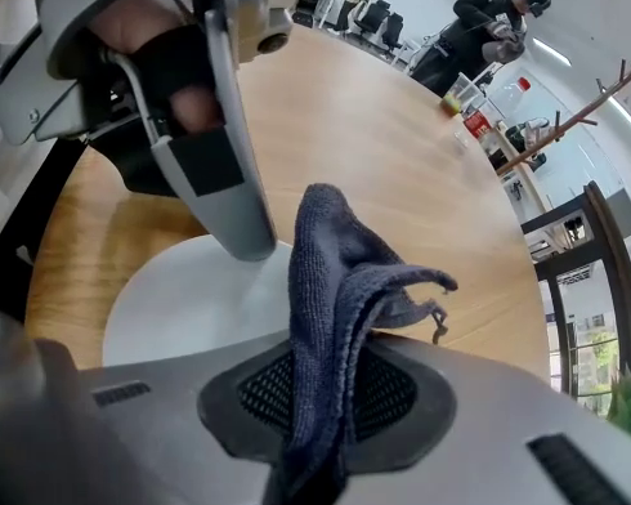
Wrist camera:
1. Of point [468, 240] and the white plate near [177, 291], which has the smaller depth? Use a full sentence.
Comparing how far point [468, 240] and the white plate near [177, 291] are from the camera, the nearer is the white plate near [177, 291].
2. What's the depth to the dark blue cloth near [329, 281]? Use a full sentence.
In this image, the depth of the dark blue cloth near [329, 281] is roughly 9.1 cm.
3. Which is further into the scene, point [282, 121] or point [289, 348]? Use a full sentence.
Of point [282, 121] and point [289, 348], the one farther from the camera is point [282, 121].
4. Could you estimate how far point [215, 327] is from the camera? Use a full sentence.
Seen from the camera, point [215, 327] lies at a depth of 10.3 cm.
